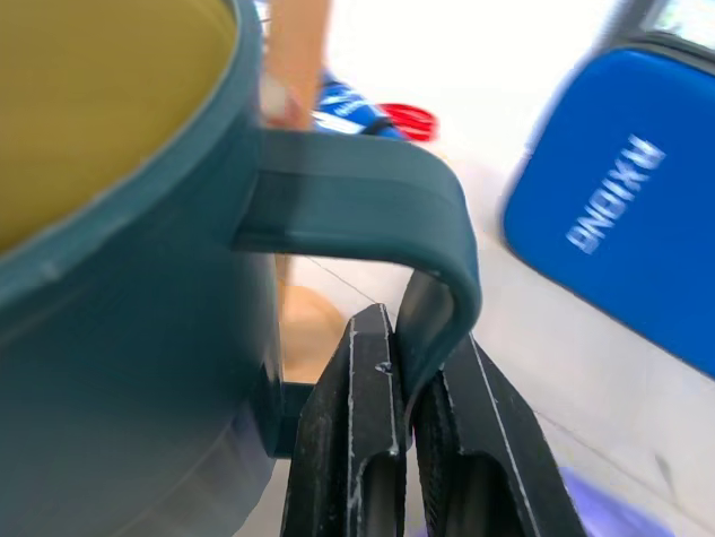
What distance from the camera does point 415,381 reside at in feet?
0.224

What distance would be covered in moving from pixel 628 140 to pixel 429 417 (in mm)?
293

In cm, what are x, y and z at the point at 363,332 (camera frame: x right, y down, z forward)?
(0.1, 1.1, 7.9)

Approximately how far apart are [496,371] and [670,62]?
28.1cm

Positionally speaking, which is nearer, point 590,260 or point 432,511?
point 432,511

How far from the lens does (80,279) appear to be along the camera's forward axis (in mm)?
39

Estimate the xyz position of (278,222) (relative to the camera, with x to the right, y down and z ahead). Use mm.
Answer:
(-10, -6, 54)

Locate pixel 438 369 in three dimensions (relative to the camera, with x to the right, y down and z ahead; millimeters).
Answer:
(12, 15, 68)

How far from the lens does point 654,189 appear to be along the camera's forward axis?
0.952ft

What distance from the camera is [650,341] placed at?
340mm

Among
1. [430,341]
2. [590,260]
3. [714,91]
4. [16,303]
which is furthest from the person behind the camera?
[590,260]

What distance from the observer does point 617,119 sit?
0.285m

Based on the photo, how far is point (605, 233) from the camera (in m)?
0.323

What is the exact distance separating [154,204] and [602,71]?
1.036 ft

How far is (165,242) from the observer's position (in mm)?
46

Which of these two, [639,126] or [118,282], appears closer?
[118,282]

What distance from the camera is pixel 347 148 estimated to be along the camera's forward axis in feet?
0.208

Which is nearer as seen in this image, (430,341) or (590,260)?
(430,341)

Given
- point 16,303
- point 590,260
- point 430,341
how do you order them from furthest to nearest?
point 590,260
point 430,341
point 16,303

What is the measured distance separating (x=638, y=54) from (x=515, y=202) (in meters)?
0.128

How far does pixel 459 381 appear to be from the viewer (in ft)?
0.220

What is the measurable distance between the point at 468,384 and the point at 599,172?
29.6 centimetres

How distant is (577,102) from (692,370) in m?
0.210
